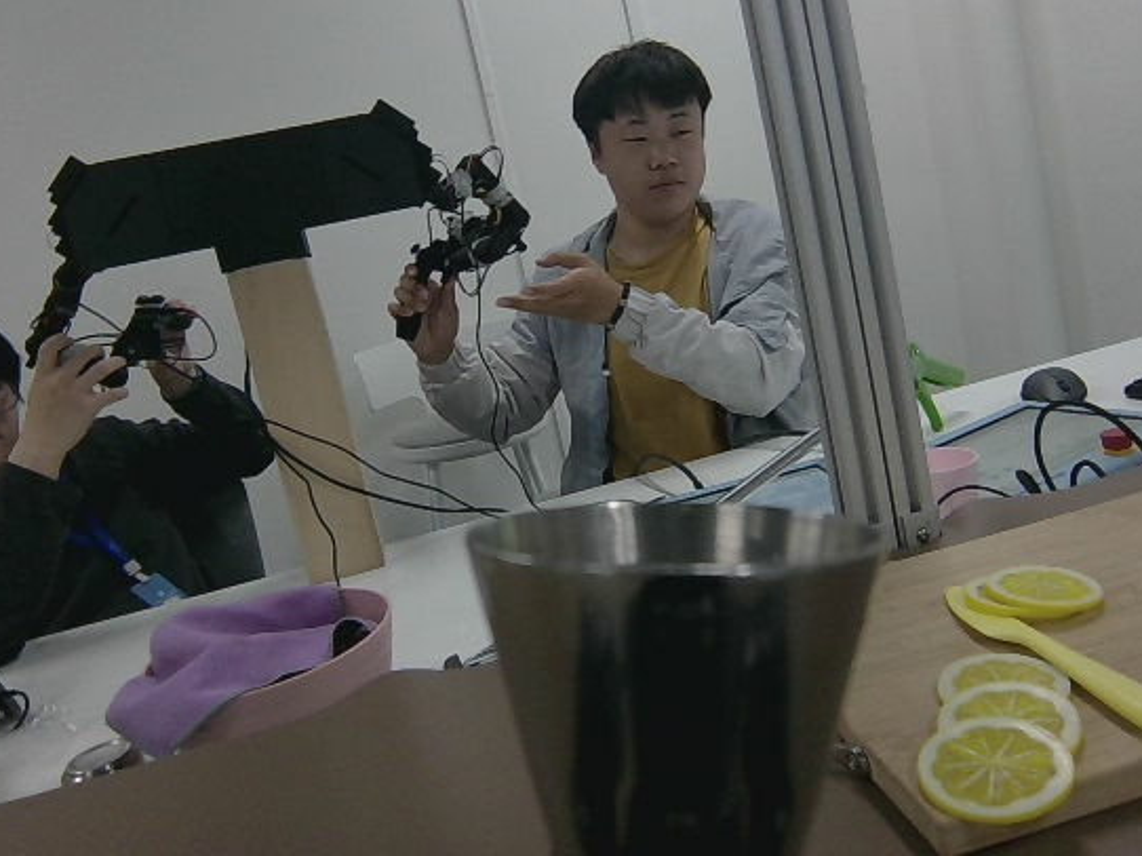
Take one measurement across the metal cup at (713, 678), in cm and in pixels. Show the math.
Physical span ≈ 7.4 cm
Edges: (506, 678), (845, 678)
Span in the image = 845 - 506 = 339 px
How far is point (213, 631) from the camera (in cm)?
78.1
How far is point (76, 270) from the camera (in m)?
1.13
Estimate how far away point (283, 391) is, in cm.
116.8
